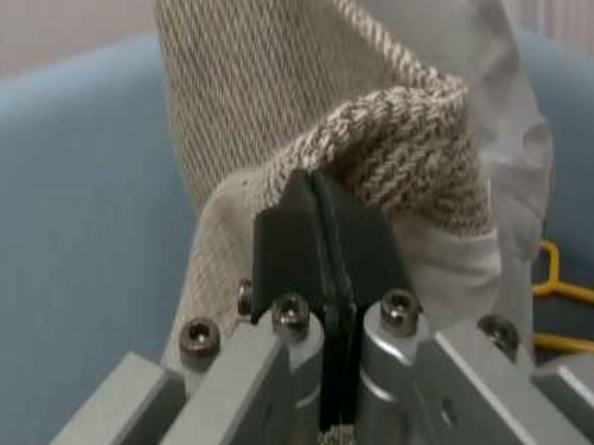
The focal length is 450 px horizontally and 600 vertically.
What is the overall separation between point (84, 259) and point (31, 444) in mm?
177

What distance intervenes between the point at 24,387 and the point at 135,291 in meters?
0.150

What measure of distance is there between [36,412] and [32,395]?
17 mm

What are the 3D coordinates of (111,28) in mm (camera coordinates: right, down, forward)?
(-285, -223, 665)

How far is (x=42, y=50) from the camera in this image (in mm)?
609

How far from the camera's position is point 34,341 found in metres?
0.510

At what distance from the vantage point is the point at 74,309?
1.746 ft

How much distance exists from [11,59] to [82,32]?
0.101 metres

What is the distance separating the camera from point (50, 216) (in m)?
0.503

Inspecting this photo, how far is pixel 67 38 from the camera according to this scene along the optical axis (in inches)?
24.68

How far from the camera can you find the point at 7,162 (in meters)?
0.469

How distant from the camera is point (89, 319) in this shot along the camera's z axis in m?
0.546

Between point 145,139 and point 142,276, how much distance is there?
13.3cm

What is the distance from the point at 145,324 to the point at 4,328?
164 millimetres

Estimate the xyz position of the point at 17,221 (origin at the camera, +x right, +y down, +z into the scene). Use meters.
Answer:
(-0.314, 0.000, 0.483)

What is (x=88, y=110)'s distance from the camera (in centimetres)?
51.1

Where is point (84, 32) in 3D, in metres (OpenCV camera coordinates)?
(-0.317, -0.211, 0.640)

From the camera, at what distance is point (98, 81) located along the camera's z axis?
1.698ft
